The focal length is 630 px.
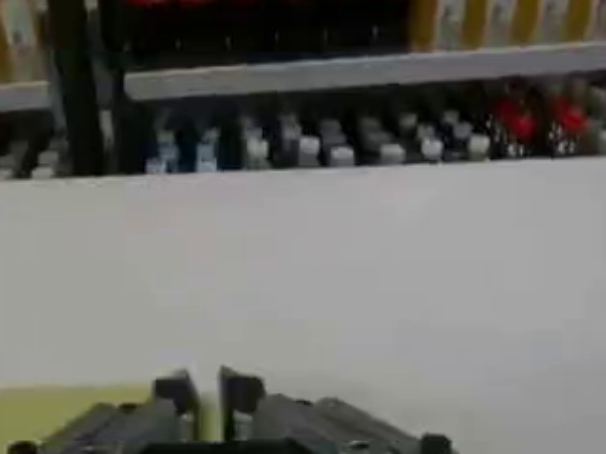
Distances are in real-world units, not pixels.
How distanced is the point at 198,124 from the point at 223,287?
84.9 centimetres

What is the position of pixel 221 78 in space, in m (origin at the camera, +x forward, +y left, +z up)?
(0.927, 0.122, 0.217)

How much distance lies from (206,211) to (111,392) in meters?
0.172

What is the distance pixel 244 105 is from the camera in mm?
1165

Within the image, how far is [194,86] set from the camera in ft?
3.023

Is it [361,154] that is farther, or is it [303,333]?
[361,154]

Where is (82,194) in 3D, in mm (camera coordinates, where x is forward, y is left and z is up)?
(425, 155, 23)

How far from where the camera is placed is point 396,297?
33.5cm

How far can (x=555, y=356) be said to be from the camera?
0.984 ft

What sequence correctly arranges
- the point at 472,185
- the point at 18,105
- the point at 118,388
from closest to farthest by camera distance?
the point at 118,388 < the point at 472,185 < the point at 18,105

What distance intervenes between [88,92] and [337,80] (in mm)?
366

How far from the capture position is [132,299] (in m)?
0.320

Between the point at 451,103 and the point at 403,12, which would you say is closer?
the point at 403,12

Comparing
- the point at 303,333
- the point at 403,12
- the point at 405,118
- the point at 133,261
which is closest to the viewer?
the point at 303,333

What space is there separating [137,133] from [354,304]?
2.390 ft

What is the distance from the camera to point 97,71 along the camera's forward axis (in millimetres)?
823

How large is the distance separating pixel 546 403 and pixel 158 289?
0.615 ft

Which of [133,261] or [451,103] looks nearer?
[133,261]

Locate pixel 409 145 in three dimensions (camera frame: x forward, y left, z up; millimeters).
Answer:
(1100, -171, 135)

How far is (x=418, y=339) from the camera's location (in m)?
0.305

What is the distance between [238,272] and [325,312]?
0.057 metres

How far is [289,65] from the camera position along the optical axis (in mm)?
938

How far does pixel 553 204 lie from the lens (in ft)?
1.421
